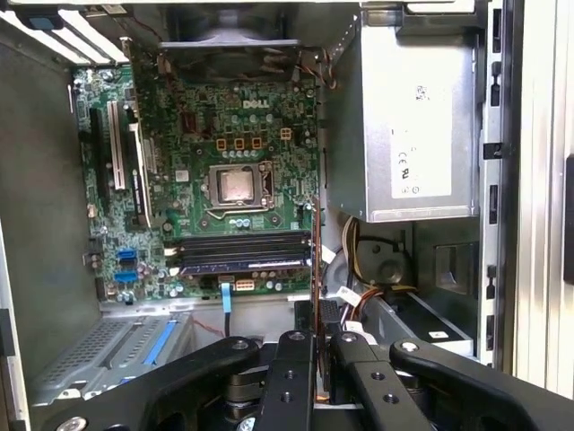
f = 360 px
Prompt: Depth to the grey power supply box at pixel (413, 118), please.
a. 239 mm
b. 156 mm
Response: a

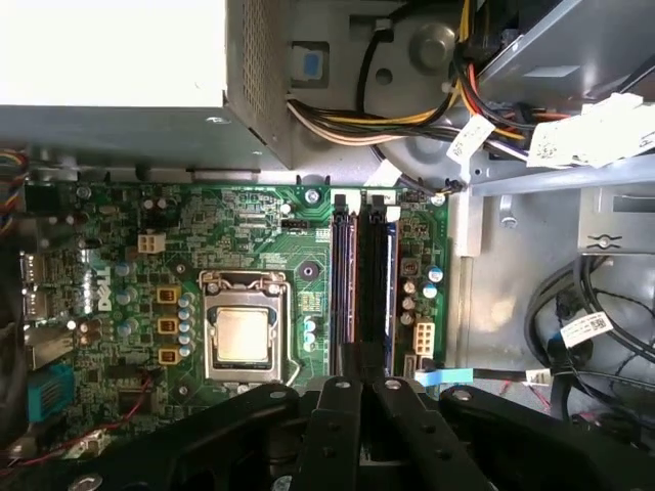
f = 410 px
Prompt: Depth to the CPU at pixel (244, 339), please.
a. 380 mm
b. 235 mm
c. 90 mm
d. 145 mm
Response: b

